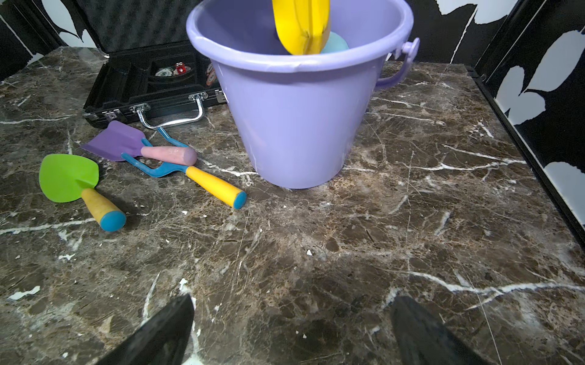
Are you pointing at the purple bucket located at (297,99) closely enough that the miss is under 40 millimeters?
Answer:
no
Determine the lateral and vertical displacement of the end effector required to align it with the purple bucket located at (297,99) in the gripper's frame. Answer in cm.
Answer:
Move 0.5 centimeters right and 7.3 centimeters up.
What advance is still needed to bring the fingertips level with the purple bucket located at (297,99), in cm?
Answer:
11.8 centimeters more.
